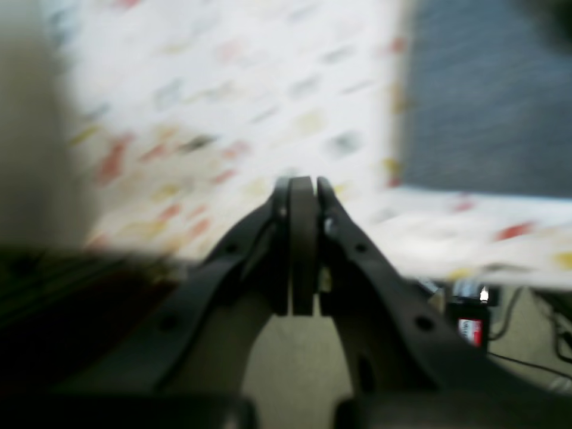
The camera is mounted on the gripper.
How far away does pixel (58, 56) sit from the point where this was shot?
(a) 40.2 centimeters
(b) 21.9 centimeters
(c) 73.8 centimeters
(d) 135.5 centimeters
(b) 21.9 centimeters
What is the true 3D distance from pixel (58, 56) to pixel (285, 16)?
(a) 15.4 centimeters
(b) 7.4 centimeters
(a) 15.4 centimeters
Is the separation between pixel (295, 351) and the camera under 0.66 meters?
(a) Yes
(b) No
(b) No
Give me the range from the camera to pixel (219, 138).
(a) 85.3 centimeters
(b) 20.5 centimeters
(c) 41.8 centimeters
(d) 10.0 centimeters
(b) 20.5 centimeters
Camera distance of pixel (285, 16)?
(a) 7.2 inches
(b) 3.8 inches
(a) 7.2 inches
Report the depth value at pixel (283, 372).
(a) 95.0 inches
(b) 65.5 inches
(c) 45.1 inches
(c) 45.1 inches
